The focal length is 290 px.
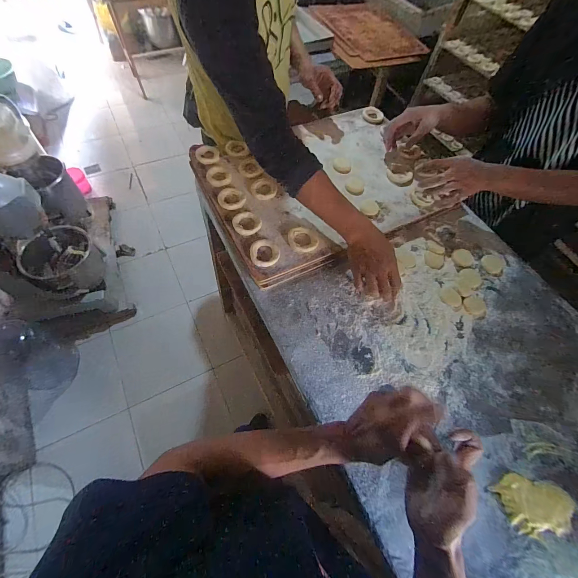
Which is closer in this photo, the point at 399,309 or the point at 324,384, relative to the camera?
the point at 324,384

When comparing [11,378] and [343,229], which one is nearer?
[343,229]

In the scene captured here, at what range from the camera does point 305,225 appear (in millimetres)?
665

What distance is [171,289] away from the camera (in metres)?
1.664

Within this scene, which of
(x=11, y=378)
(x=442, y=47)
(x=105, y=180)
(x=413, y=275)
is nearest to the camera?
(x=413, y=275)

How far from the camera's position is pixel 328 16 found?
197.9 centimetres

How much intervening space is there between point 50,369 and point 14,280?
43.0 cm

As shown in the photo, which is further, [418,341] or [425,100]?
[425,100]

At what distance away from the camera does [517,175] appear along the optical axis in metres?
0.788

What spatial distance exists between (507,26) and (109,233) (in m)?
2.598

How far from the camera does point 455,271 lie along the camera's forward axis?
70.0cm

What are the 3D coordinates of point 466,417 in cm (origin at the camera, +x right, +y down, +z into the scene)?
(32.6, 23.6, 53.8)

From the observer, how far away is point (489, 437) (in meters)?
0.529

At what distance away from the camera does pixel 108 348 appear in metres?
1.464

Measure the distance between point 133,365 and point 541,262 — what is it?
1680 mm

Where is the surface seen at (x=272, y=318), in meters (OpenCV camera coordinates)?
(-0.034, 0.061, 0.586)

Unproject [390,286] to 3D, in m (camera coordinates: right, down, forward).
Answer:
(0.208, -0.006, 0.597)

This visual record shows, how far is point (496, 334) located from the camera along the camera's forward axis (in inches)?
24.58

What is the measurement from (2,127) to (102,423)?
1310 millimetres

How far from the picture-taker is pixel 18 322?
1203mm

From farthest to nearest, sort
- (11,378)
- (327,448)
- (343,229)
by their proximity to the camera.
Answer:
1. (11,378)
2. (343,229)
3. (327,448)

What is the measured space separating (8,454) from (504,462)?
1.710 metres

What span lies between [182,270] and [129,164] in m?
1.081
